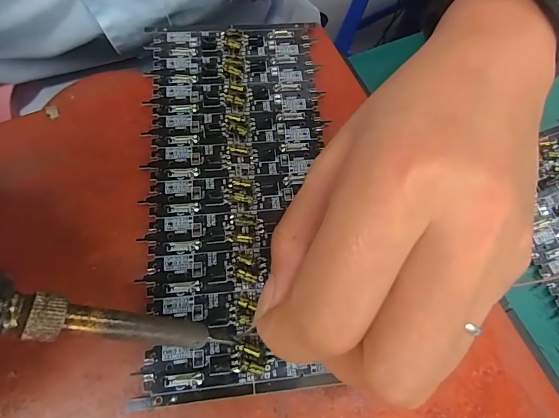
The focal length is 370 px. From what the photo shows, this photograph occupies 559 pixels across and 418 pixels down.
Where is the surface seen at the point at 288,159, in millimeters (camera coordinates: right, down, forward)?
(4, -22, 162)

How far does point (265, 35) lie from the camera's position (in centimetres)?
18.4

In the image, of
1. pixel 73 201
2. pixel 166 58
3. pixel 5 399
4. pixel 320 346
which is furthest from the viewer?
pixel 166 58

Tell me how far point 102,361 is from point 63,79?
0.203 m

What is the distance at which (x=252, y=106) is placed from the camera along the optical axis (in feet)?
0.561

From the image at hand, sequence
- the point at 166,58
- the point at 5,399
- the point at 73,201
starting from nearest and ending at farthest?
the point at 5,399, the point at 73,201, the point at 166,58

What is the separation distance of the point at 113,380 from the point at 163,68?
0.132 meters

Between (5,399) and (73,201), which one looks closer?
(5,399)

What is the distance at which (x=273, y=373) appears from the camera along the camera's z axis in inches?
5.24

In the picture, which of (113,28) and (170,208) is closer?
(170,208)

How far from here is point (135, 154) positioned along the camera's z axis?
0.162 meters

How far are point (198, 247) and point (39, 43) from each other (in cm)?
14.0

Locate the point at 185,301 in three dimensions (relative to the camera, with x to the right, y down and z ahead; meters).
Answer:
(-0.034, 0.034, 0.140)

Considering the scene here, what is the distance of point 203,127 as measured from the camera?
0.166 metres

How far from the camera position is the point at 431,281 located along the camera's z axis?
3.31 inches

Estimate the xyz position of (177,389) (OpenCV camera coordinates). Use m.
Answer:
(-0.035, 0.062, 0.130)

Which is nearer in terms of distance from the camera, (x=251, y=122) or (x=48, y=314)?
(x=48, y=314)

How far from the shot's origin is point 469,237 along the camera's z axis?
3.29 inches

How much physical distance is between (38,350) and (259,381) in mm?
79

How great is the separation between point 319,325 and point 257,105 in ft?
0.379

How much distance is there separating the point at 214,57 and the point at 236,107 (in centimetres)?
3.0

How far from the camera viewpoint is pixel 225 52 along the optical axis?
0.180 m

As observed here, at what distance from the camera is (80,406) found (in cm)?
13.1
